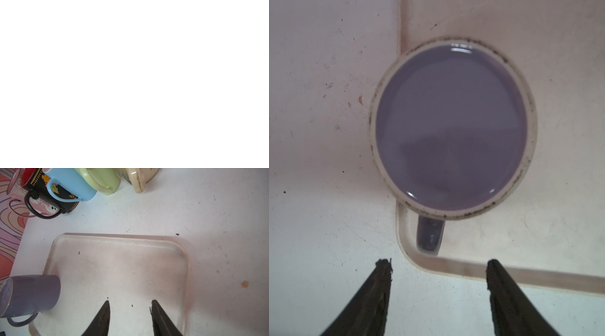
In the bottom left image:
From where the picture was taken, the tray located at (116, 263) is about 0.192 m away.
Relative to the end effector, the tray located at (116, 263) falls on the left.
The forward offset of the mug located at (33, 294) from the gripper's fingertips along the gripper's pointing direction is 0.087 m.
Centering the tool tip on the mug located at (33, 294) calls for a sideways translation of 0.211 m left.
